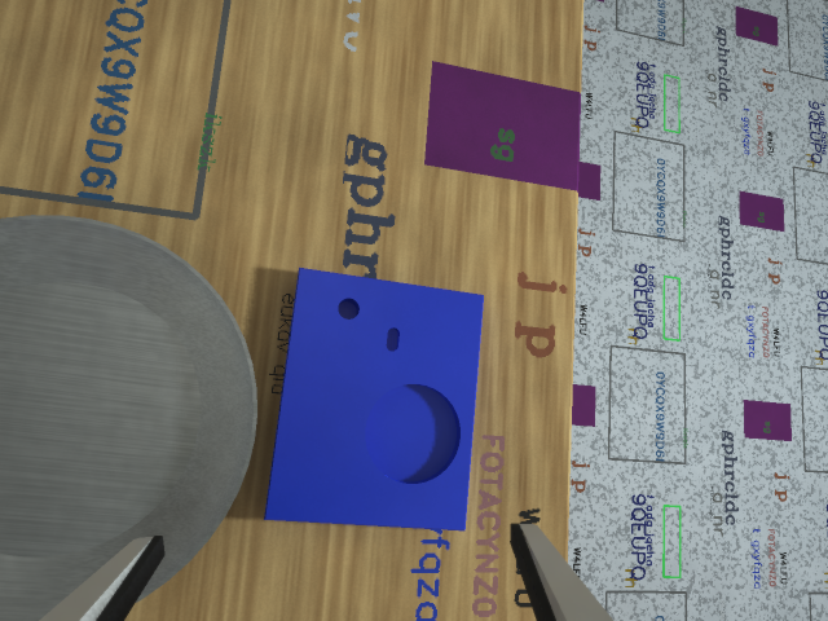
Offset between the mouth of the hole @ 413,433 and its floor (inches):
0.2 inches
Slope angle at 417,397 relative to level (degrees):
0°
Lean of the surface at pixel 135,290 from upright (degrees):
60°
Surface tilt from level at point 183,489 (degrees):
30°
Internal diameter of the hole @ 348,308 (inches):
0.3 inches
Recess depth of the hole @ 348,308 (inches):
0.3 inches
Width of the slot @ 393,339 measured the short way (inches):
0.2 inches
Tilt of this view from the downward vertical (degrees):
16°
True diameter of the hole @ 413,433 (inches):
1.5 inches
